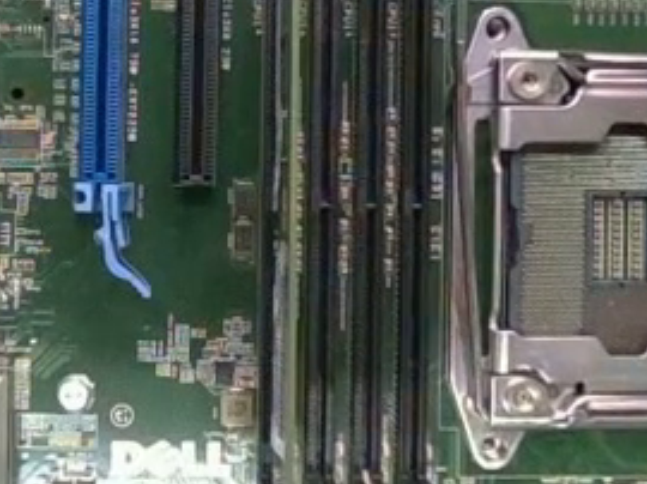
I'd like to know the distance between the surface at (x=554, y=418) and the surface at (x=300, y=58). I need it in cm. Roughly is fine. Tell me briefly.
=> approx 10 cm
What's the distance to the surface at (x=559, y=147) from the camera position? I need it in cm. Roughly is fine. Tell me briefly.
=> Depth: 22 cm.
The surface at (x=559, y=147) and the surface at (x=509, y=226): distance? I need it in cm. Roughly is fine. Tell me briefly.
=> Just about 2 cm.
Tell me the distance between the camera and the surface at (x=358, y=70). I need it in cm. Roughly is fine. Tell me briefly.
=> Roughly 21 cm.
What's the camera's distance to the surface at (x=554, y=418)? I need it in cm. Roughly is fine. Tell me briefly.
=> 22 cm, roughly.
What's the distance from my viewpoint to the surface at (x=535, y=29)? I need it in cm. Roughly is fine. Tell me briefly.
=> Approximately 22 cm.
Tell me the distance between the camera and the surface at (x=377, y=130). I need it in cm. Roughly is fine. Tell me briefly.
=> Maybe 21 cm.
